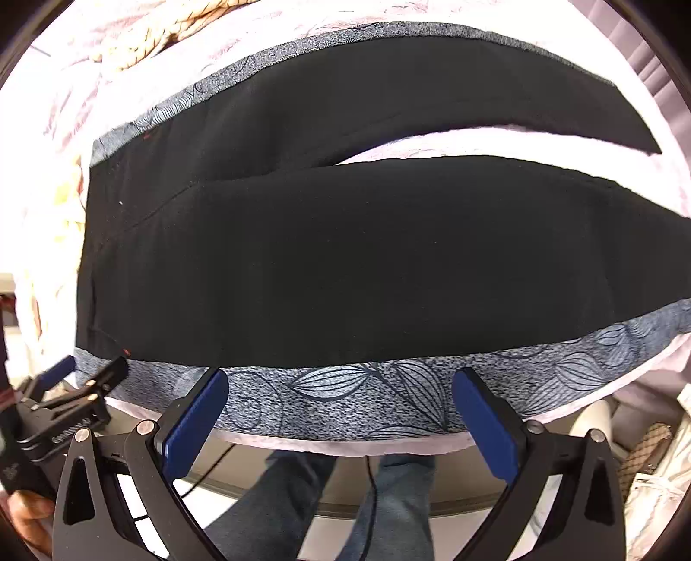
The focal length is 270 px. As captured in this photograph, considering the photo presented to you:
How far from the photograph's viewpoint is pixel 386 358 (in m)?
0.167

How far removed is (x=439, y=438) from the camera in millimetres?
168

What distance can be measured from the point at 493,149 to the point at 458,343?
0.152 m

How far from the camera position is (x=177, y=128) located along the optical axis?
229 millimetres

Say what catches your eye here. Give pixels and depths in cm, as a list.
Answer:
- pants (367, 268): 16.8 cm

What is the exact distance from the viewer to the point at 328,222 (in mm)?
172

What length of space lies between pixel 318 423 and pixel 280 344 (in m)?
0.064

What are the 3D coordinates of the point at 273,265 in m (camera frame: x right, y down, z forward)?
(-0.047, -0.018, 0.178)

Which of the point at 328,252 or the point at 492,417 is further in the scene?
the point at 328,252

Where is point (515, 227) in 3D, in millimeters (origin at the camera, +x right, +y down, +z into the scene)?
(119, -44, 150)

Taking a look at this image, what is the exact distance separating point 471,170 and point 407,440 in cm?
20.1

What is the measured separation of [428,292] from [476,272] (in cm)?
3.5

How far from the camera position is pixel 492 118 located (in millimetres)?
162

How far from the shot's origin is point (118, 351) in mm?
215

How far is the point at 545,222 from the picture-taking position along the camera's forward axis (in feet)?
0.475

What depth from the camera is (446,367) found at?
0.522ft

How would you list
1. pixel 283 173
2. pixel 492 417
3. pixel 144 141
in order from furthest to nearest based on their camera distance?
pixel 144 141, pixel 283 173, pixel 492 417
